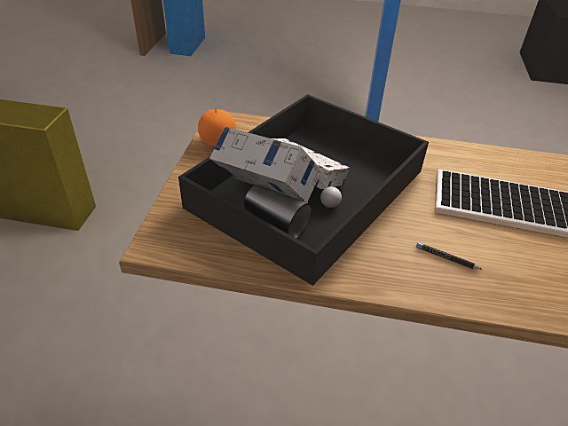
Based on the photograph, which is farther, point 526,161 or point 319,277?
point 526,161

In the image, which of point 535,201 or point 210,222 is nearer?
point 210,222

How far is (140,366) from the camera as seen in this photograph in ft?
5.12

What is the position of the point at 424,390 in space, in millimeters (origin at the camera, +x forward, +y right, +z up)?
(1532, 435, -550)

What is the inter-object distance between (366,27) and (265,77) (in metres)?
1.14

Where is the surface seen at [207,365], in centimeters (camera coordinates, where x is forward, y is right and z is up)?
(157.2, -24.4, -48.3)

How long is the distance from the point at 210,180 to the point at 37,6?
367.4 centimetres

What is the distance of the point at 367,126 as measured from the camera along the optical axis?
106.1cm

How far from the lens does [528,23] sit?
3.89 meters

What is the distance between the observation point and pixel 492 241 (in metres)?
0.90

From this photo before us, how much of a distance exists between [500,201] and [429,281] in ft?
0.85

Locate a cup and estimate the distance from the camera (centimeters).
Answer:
(279,209), 84.2 centimeters

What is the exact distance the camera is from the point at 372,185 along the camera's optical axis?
100.0 cm

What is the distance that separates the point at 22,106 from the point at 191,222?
4.077ft

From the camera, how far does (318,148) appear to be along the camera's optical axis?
109.3 centimetres

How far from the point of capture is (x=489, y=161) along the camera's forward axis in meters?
1.08

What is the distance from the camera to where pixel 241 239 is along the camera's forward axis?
33.97 inches

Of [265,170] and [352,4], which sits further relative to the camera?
[352,4]

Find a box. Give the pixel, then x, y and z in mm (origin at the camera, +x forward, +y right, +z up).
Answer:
(266, 162), at (817, -29, 83)
